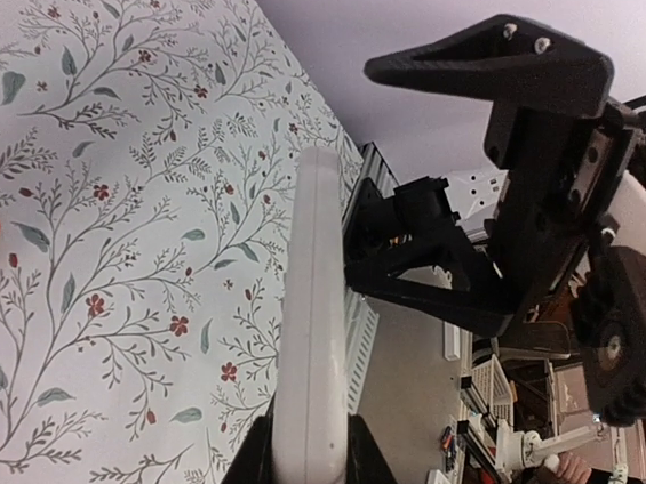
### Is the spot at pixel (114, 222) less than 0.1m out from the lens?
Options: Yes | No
No

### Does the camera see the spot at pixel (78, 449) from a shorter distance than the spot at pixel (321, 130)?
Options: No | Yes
Yes

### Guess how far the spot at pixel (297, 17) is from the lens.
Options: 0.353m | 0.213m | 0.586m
0.586m

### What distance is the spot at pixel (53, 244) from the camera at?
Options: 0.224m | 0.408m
0.224m

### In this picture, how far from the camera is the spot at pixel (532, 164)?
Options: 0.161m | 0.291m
0.161m

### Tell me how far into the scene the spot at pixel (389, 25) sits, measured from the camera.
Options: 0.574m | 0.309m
0.574m

